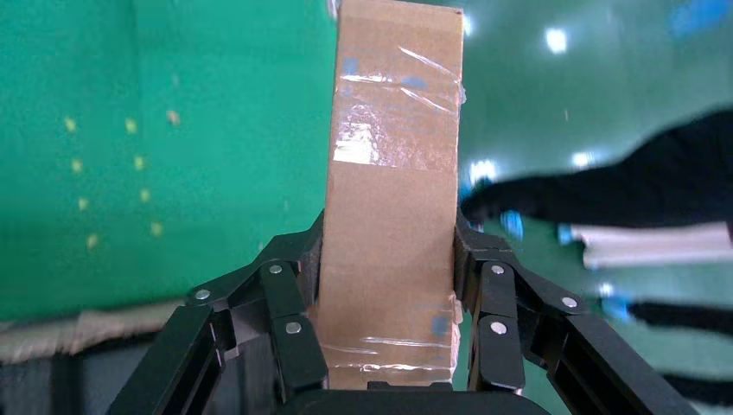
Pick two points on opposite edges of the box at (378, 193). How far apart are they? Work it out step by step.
True span ≈ 4.9 cm
Edge pixels: (327, 193), (456, 195)
Span in the image = √((456 − 327)² + (195 − 193)²) = 129 px
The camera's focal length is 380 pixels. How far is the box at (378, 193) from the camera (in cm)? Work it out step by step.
Distance from the camera = focal length × true span / span in the image = 380 × 4.9 / 129 = 14.4 cm
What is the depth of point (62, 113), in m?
0.537
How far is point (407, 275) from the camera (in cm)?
14.0
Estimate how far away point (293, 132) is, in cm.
66.3
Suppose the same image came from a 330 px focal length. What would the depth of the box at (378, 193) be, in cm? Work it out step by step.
Distance from the camera = focal length × true span / span in the image = 330 × 4.9 / 129 = 12.5 cm
